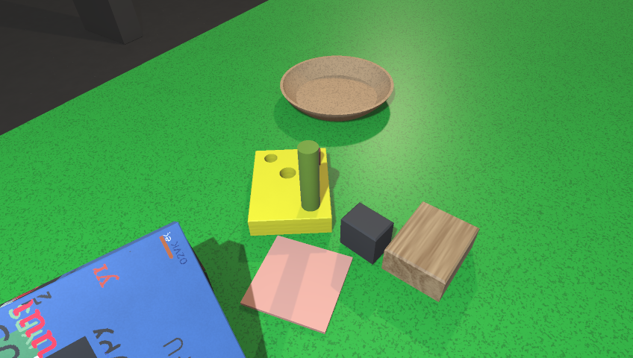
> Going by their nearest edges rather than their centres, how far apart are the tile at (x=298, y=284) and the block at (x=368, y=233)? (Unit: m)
0.005
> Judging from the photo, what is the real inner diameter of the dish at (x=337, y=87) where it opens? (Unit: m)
0.108
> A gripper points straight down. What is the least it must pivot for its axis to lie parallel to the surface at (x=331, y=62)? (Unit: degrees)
35
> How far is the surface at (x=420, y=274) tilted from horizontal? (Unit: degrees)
89
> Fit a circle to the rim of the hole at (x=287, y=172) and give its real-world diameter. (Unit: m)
0.013
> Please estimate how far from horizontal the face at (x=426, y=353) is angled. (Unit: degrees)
0
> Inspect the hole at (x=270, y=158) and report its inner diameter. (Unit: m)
0.011
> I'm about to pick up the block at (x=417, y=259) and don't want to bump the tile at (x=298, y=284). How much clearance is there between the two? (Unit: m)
0.020
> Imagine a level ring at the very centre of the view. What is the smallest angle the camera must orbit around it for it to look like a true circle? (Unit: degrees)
46
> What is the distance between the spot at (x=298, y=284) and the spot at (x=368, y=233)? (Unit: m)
0.055
